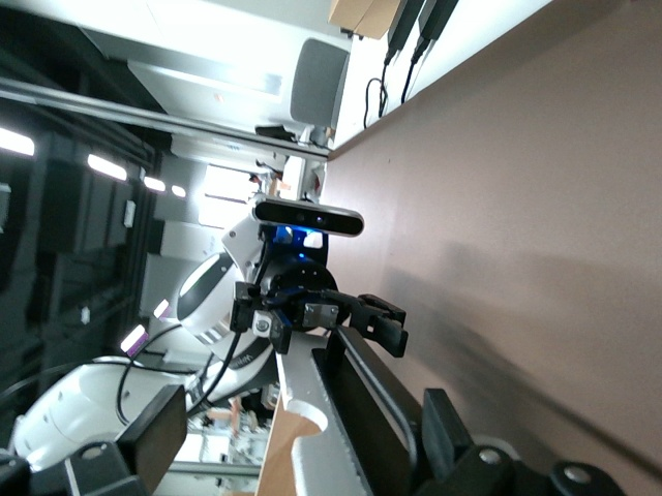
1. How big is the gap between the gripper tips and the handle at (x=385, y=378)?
Around 0.040 metres.
